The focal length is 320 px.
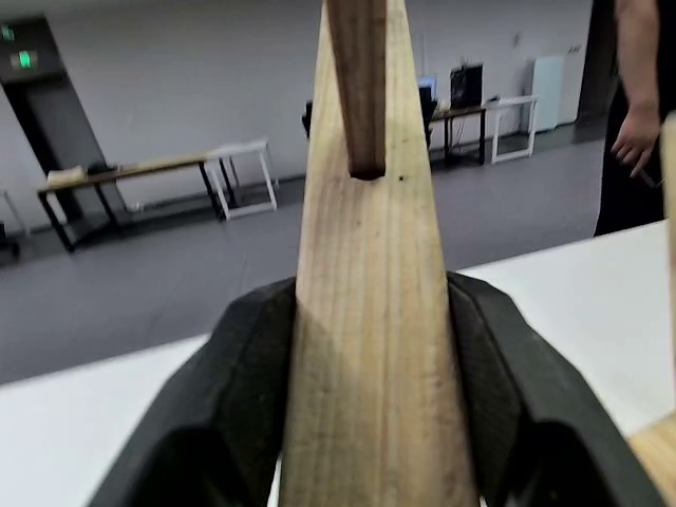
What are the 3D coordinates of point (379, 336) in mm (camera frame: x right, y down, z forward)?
(6, 16, 74)

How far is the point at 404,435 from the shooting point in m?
0.066

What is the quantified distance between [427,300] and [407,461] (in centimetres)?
3.5

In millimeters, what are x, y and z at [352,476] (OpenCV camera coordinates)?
(0, 42, 64)

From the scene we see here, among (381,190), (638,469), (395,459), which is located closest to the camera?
(638,469)

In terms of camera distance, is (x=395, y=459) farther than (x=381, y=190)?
No

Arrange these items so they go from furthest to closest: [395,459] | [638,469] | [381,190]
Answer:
[381,190], [395,459], [638,469]

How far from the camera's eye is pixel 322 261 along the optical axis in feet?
0.281

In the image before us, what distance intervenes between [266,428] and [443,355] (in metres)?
0.040

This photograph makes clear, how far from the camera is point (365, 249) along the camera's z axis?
0.085 metres

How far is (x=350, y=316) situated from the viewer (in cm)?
7.7

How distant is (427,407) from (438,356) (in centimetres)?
1.1

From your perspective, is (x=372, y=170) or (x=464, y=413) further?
(x=372, y=170)

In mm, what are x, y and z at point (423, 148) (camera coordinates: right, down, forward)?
(22, -39, 103)

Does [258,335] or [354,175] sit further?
[354,175]

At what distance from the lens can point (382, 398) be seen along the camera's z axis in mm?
69

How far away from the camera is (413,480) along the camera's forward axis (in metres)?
0.064

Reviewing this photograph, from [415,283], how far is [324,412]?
0.037 meters

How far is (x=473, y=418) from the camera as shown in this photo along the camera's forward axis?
6.5cm

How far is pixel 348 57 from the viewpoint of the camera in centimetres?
6.8

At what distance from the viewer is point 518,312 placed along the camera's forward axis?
6.7cm
